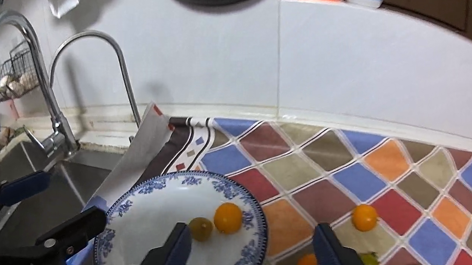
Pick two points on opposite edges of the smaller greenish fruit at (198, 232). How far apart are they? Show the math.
Physical span ≈ 2.9 cm
Opposite edges: (196, 241), (204, 217)
Apparent span = sqrt((204 - 196)^2 + (241 - 217)^2) = 25 px
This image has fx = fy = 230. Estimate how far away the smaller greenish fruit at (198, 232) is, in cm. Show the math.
Depth = focal length * physical span / apparent span = 230 * 2.9 / 25 = 26.7 cm
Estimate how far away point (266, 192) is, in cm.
31.9
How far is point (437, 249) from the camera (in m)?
0.219
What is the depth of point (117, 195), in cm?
31.5
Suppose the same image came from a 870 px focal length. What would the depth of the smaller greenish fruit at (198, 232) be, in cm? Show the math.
Depth = focal length * physical span / apparent span = 870 * 2.9 / 25 = 100.9 cm
